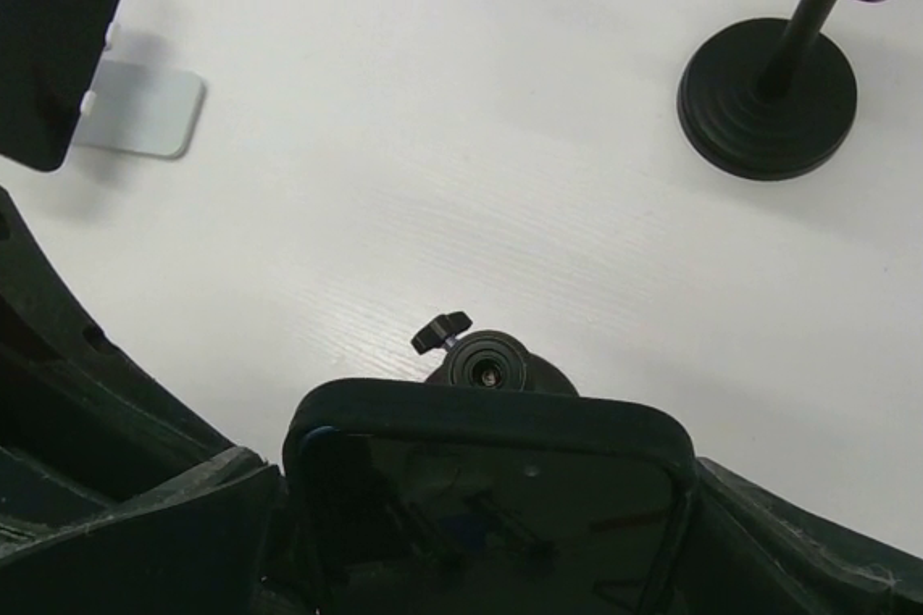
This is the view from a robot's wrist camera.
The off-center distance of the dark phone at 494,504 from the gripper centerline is 0.6 cm right.
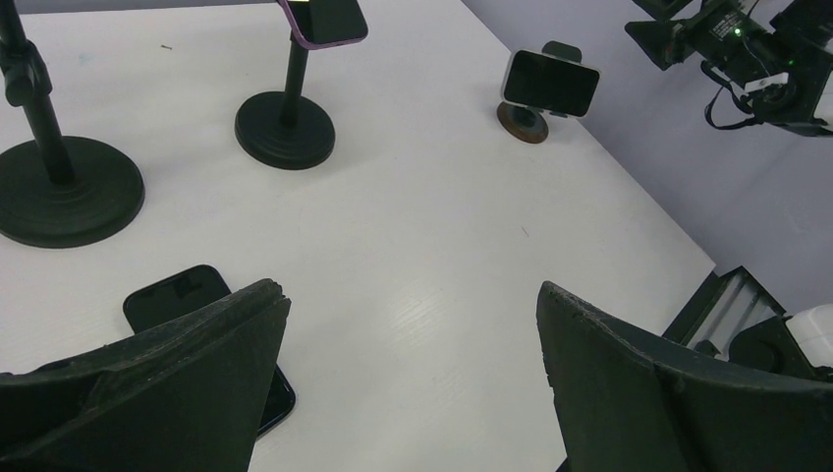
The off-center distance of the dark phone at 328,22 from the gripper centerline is 7.2 cm left.
